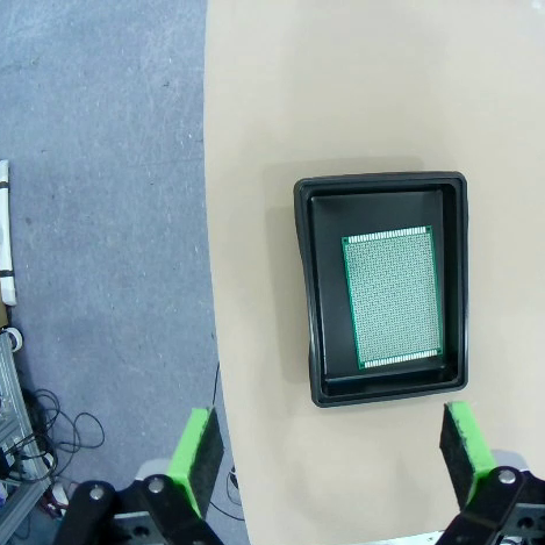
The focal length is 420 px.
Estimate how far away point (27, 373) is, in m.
1.198
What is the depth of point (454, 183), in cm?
31.9
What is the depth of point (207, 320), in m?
1.228
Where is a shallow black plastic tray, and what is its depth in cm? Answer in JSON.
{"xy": [337, 208], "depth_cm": 34.2}
